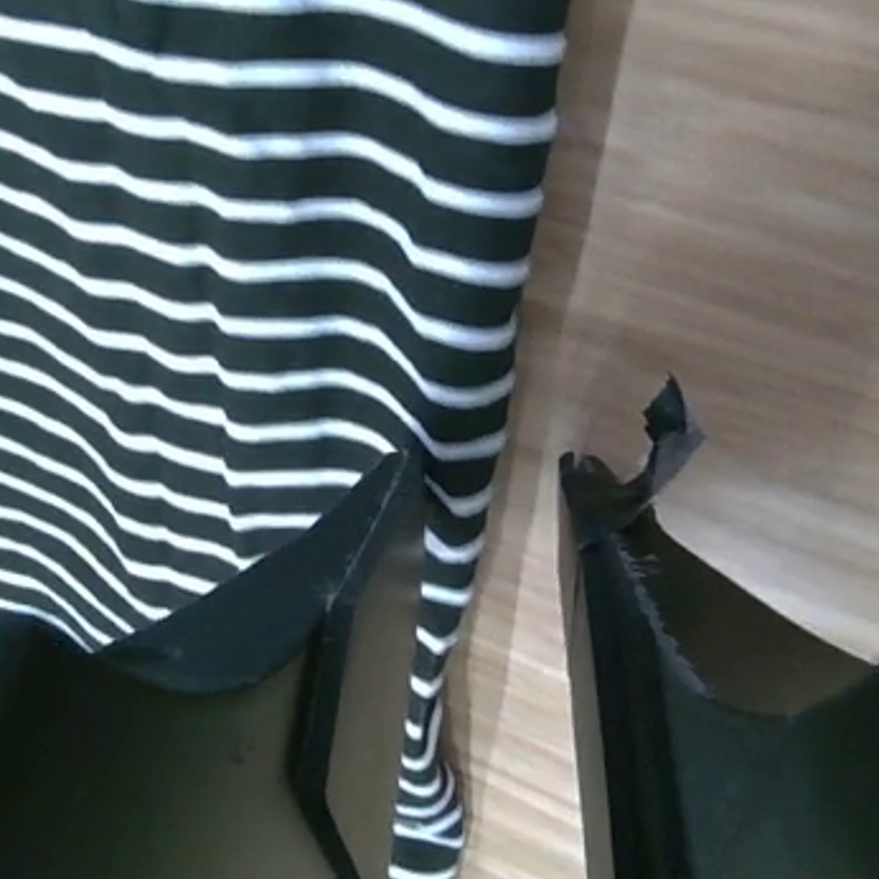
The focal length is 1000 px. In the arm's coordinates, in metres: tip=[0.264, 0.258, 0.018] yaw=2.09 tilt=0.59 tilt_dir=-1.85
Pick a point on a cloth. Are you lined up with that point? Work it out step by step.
Cloth: pixel (138, 67)
Where the gripper would land: (488, 479)
Error right in the image: about -0.054 m
Error up in the image: about 0.056 m
Image right, in the arm's axes = (cos(yaw), sin(yaw)) = (cos(2.09), sin(2.09)) = (-0.496, 0.868)
Image up, in the arm's axes = (-sin(yaw), cos(yaw)) = (-0.868, -0.496)
Move = error right * image right + error up * image up = -0.054 * (-0.496, 0.868) + 0.056 * (-0.868, -0.496) = (-0.022, -0.075) m
Target = tip + move = (0.264, 0.258) + (-0.022, -0.075) = (0.242, 0.183) m
Distance to move = sqrt((-0.022)^2 + (-0.075)^2) = 0.078 m
Lined up (within 0.02 m)? 0.078 >= 0.02, so no
